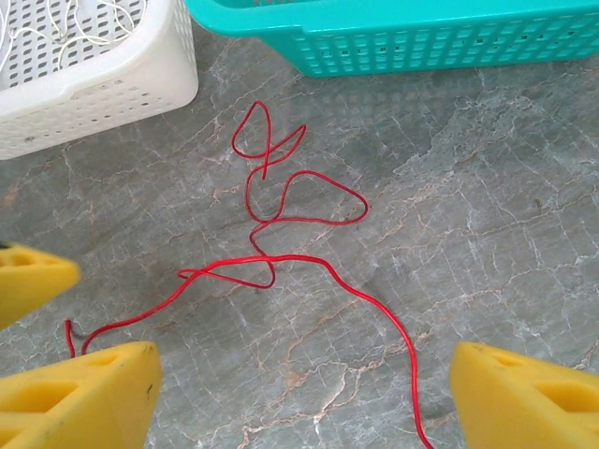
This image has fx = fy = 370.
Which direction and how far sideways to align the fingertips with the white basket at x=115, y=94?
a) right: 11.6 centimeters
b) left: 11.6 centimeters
b
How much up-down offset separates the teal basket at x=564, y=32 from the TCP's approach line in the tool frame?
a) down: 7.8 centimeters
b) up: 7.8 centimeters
b
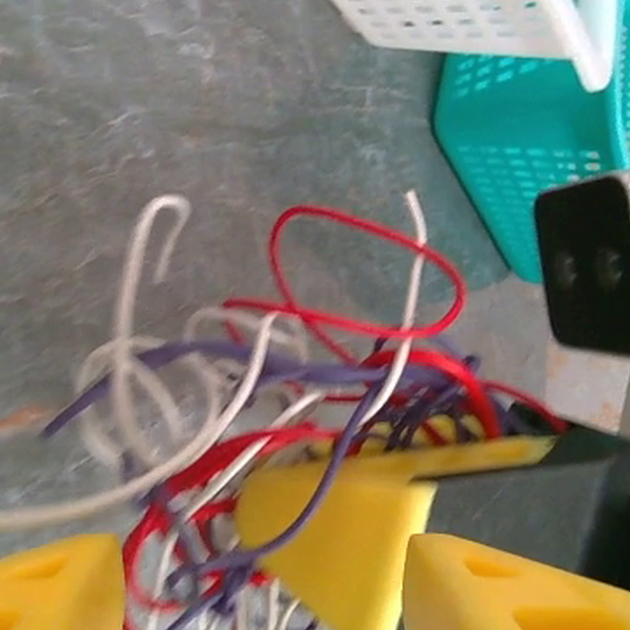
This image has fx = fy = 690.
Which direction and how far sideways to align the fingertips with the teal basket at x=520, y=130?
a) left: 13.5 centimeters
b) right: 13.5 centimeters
b
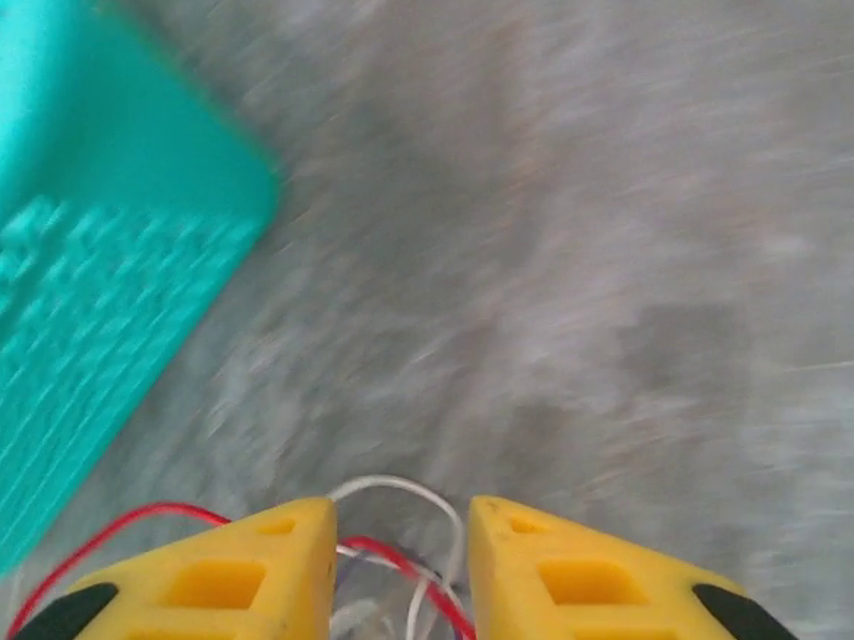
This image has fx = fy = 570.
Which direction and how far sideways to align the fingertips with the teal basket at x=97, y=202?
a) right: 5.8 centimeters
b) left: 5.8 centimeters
b
